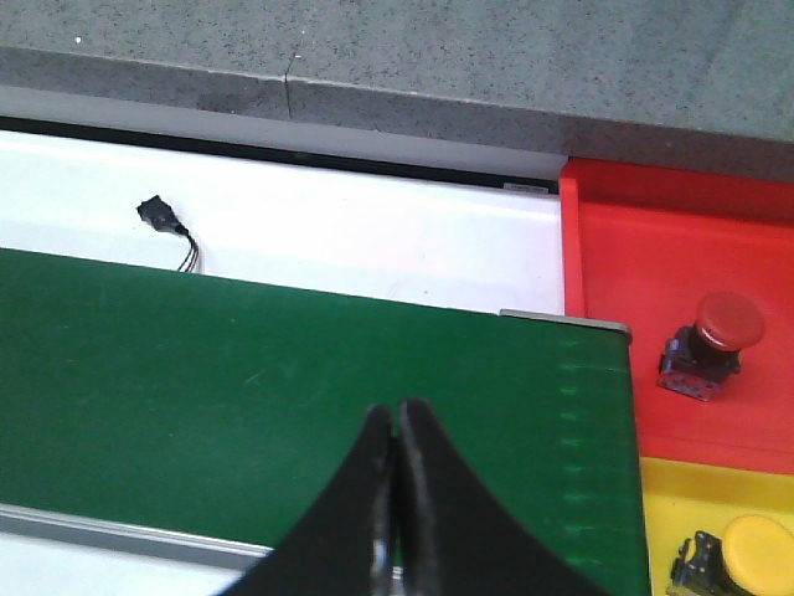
With respect to the picture, does the red button at column 728, row 322 head down or up to reach the yellow button at column 757, row 545? down
In this photo, is the yellow button at column 757, row 545 on the right or the left side of the gripper? right
Which side of the gripper jaws is the red button at column 728, row 322 on in the image, right or left? right
Between the red tray at column 654, row 236 and the yellow tray at column 690, row 497, which sits closer to the robot's fingertips? yellow tray
to bring the red tray at column 654, row 236 to the yellow button at column 757, row 545, closer to camera or farther from camera? closer
Will moving the gripper forward by 40 cm overshoot the red button at column 728, row 322 at the fingertips? yes
